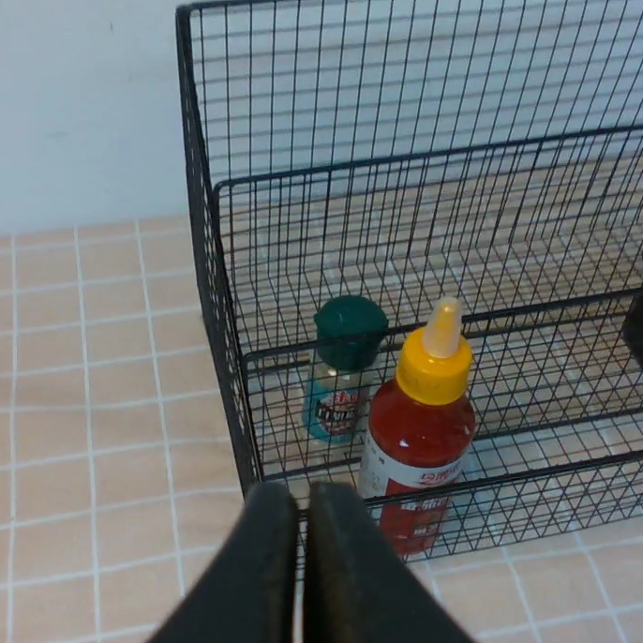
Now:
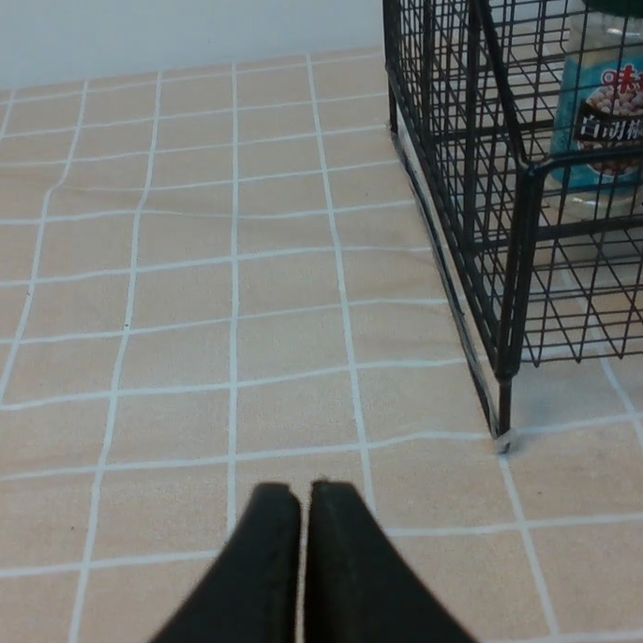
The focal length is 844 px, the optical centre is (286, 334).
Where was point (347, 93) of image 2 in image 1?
[169, 268]
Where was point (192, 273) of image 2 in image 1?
[58, 466]
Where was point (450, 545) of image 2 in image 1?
out of view
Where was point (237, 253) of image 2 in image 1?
[92, 449]
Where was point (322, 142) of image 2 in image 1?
[152, 324]
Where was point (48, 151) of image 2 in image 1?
out of view
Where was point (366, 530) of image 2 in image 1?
on the gripper
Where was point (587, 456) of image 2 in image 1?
hidden
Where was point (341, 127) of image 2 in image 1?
[166, 308]
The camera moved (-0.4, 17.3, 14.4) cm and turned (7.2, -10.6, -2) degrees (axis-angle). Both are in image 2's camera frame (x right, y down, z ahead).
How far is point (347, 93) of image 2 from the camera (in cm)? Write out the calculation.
Same point in image 1: (169, 268)
Lens distortion: small
Without the rotation = (169, 268) rotated by (-7.2, 10.6, 2) degrees = (327, 373)
Shift in y = 373 - 93 = 280 px
Pixels from centre = 373 - 334 = 39 px
Depth = (focal length · move down - pixels from centre · move ahead) / shift = (844 · 17.3 - 39 · 14.4) / 280 = (14601.2 - 561.6) / 280 = 14039.6 / 280 = 50.1 cm
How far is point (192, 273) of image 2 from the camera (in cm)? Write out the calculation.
Same point in image 1: (58, 466)
Lens distortion: small
Without the rotation = (58, 466) rotated by (-7.2, 10.6, 2) degrees = (209, 566)
Shift in y = 566 - 273 = 293 px
Pixels from centre = 566 - 334 = 232 px
Depth = (focal length · move down - pixels from centre · move ahead) / shift = (844 · 17.3 - 232 · 14.4) / 293 = (14601.2 - 3340.8) / 293 = 11260.4 / 293 = 38.4 cm
